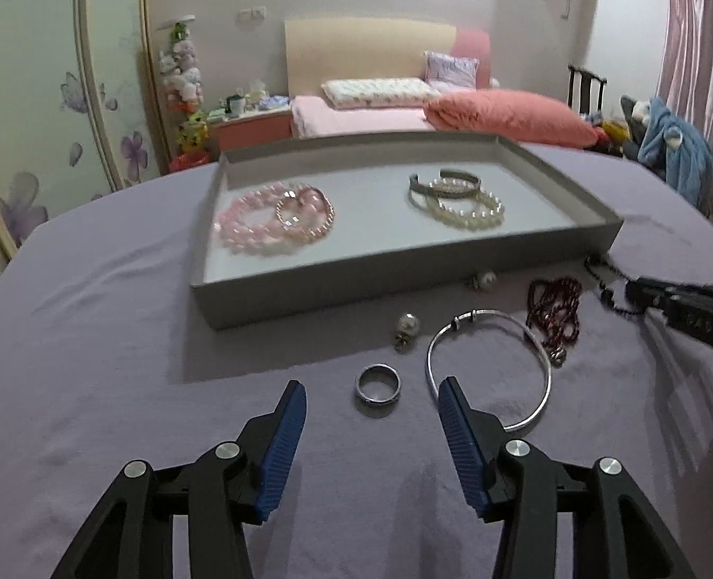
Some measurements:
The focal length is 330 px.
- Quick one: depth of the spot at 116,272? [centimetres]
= 20.9
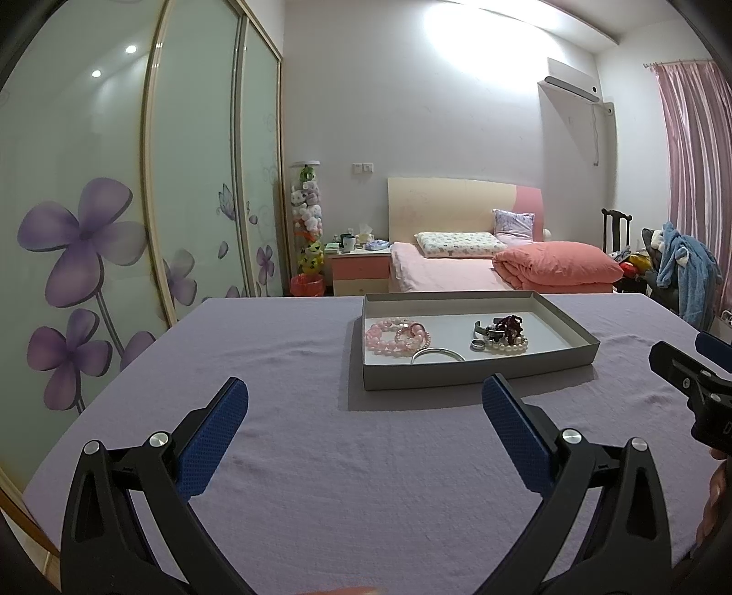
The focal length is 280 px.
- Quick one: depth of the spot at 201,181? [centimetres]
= 101.3
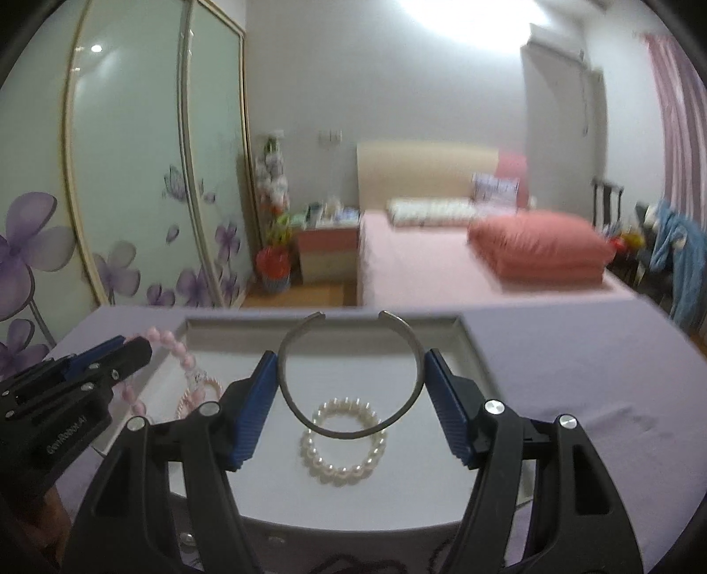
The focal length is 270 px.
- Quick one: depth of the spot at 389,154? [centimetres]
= 182.5
